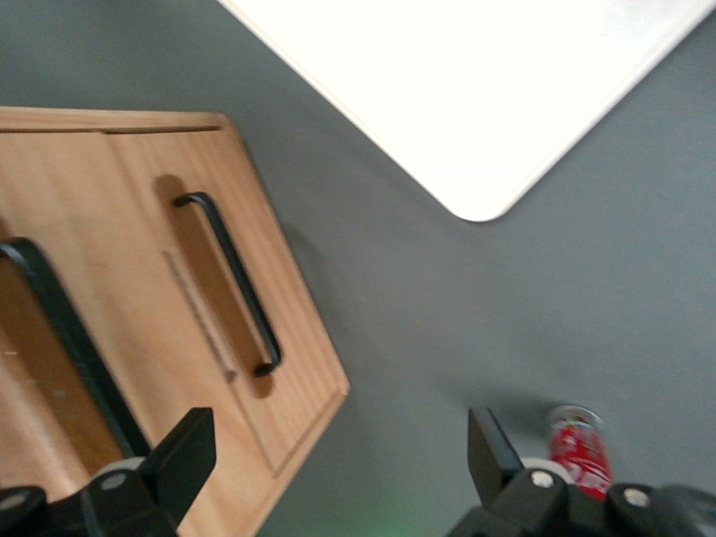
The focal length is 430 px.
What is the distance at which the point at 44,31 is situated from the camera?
1.672ft

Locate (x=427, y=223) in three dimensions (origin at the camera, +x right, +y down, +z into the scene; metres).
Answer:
(0.064, -0.045, 0.426)

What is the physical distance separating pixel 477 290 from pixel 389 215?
4.54 inches

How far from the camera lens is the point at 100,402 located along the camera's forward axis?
22.5cm

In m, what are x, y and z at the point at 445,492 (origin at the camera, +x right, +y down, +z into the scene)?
(0.102, 0.278, 0.530)

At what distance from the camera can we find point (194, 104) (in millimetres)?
473

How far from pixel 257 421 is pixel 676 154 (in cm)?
40.7

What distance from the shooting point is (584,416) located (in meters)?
0.422

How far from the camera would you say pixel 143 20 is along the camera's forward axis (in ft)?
1.510

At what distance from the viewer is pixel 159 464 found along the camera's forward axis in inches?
4.26

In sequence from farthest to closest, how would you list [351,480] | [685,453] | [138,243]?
[351,480]
[685,453]
[138,243]

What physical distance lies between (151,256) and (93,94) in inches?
12.83

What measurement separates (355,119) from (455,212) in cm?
13.0

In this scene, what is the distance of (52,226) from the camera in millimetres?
261

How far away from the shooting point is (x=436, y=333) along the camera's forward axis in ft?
1.518

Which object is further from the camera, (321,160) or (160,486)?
(321,160)

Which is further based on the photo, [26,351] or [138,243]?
[138,243]

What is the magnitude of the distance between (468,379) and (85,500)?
0.419 metres

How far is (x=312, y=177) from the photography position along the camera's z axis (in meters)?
0.453

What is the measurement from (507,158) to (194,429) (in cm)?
34.1

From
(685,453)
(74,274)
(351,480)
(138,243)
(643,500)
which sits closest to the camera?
(643,500)

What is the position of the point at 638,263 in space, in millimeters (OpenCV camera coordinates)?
(240, -5, 373)

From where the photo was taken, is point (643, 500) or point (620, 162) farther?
point (620, 162)
